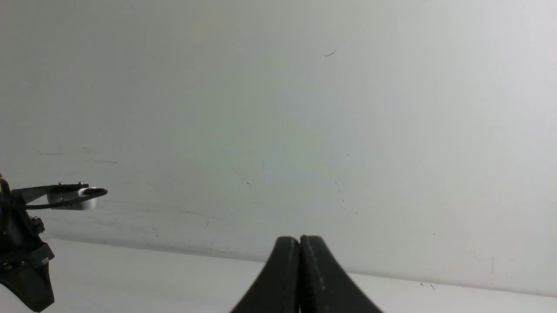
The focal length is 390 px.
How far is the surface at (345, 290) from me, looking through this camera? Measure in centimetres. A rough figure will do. 8 cm
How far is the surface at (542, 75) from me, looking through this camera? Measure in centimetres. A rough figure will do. 63 cm
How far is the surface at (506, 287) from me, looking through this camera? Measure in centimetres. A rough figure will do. 73 cm
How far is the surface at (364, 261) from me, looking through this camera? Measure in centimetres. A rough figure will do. 81 cm
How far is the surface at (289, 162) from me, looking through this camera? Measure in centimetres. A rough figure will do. 79 cm
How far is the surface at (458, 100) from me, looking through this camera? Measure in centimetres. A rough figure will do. 68 cm
